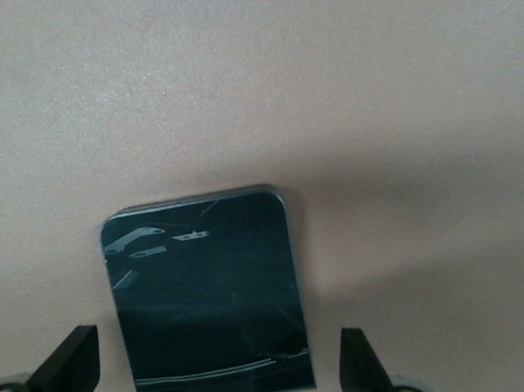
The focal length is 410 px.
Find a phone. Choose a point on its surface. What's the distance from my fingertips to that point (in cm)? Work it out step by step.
Where the fingertips would meet: pixel (223, 338), depth ≈ 16.4 cm
Phone: pixel (207, 297), depth ≈ 16.0 cm
Forward = object depth - fingertip depth = 16.0 - 16.4 = -0.4 cm
Right of the fingertips ≈ -0.6 cm
Down from the fingertips ≈ -1.7 cm
Distance = sqrt(forward^2 + right^2 + down^2) = sqrt((-0.4)^2 + (-0.6)^2 + (-1.7)^2) = 1.8 cm
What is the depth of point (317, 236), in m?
0.170
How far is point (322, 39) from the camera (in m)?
0.161
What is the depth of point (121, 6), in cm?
16.2
